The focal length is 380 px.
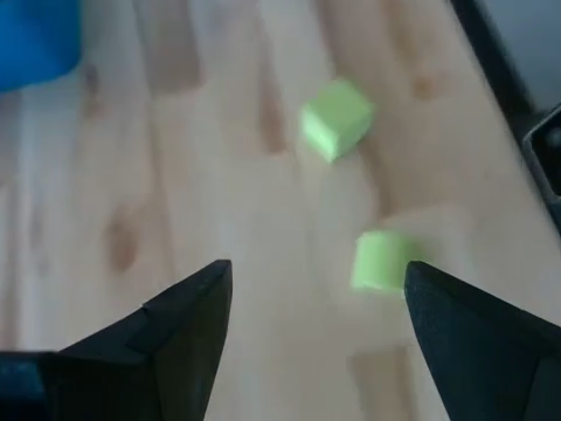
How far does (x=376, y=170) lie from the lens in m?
0.231

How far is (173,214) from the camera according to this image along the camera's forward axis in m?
0.235

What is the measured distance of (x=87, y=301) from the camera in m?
0.222

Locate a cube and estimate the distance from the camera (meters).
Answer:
[336,117], 0.215 meters

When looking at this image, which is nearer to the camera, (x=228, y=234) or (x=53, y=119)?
(x=228, y=234)

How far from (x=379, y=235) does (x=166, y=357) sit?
0.161 m

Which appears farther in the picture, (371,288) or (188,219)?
(188,219)

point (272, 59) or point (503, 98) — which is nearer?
point (503, 98)

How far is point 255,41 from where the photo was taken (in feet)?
0.895

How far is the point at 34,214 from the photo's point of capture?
9.63 inches

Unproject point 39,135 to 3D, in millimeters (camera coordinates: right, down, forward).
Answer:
(-167, -52, 265)

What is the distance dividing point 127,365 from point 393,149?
0.213 m

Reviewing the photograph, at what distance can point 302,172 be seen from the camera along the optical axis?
0.236 m

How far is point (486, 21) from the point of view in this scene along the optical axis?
0.846 ft

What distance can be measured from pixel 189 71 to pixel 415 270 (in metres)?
0.228

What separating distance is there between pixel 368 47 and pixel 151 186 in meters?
0.175

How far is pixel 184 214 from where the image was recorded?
0.234 m

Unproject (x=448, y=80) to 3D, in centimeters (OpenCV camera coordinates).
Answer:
(11.1, -8.6, 24.7)
